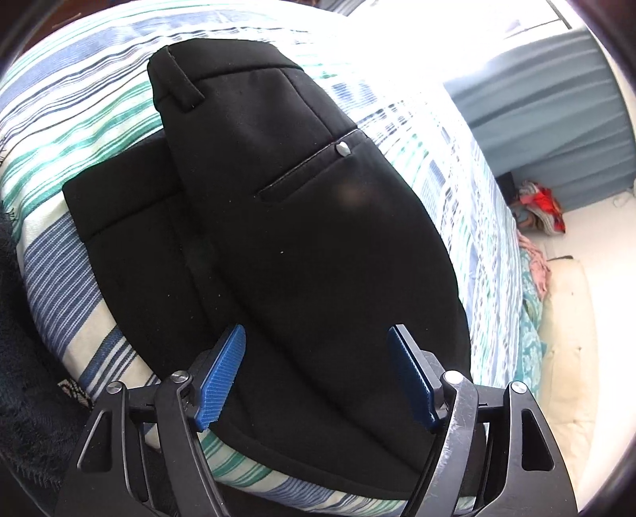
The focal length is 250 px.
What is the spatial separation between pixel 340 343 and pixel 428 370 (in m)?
0.07

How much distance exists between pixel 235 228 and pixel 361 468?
0.19 m

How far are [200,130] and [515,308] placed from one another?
48.16 inches

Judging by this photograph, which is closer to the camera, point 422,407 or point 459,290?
point 422,407

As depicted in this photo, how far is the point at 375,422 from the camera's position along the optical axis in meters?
0.15

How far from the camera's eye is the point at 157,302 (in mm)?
96

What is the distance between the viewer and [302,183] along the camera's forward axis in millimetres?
125

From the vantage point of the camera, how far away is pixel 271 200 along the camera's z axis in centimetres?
11.8

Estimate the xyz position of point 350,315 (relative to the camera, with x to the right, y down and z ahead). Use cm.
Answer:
(2.2, 3.1, 14.3)

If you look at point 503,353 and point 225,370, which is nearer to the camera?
point 225,370

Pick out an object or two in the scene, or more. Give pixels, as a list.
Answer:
- dark fuzzy blanket [20, 358]
- buttoned back pocket [343, 149]
- striped bedspread [60, 259]

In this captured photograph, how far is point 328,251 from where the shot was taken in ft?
0.44

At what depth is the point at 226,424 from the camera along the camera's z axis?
0.10m

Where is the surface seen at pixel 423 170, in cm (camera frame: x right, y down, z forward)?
(18.5, -15.7, 36.4)

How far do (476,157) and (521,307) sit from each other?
2.526ft

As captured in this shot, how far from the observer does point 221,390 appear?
80mm

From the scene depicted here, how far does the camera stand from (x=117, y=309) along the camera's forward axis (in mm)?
84

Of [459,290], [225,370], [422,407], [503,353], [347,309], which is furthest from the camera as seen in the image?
[503,353]
